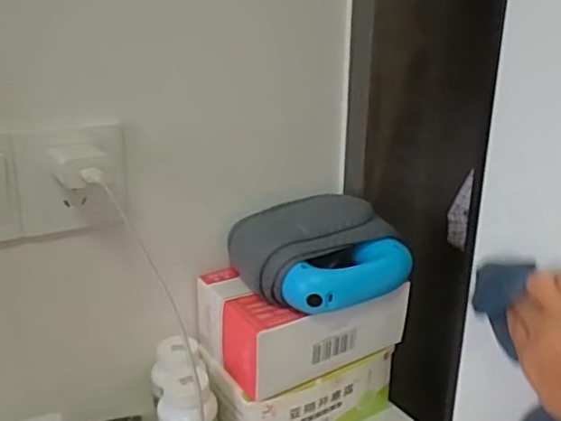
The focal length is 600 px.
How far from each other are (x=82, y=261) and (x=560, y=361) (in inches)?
15.82

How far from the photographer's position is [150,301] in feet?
1.90

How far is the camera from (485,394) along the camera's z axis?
0.55 metres

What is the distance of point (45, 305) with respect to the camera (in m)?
0.54

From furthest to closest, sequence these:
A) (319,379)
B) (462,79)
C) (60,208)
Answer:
1. (462,79)
2. (319,379)
3. (60,208)

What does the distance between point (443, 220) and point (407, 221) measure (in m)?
0.06

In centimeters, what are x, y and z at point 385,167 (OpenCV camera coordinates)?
(11.2, -4.6, 63.5)

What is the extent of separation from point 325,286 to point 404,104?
0.745 feet

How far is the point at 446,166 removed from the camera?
2.241 ft

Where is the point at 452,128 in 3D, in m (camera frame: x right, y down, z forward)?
(0.192, -0.092, 0.667)

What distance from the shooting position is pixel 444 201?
0.70 meters

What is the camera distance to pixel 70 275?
546 millimetres

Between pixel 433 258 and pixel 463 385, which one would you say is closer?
pixel 463 385

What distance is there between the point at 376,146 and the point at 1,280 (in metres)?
0.38

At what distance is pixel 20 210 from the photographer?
47.4 cm

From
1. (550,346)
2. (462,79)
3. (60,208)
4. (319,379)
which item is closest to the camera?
(550,346)

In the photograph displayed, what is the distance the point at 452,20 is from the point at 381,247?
25.4 centimetres

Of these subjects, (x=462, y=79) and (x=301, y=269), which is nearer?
(x=301, y=269)

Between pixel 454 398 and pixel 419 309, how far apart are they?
15.5cm

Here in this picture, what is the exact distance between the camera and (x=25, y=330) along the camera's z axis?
534mm

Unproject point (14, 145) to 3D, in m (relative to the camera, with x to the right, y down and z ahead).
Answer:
(-0.206, -0.050, 0.461)

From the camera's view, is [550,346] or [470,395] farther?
[470,395]

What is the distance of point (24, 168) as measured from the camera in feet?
1.54
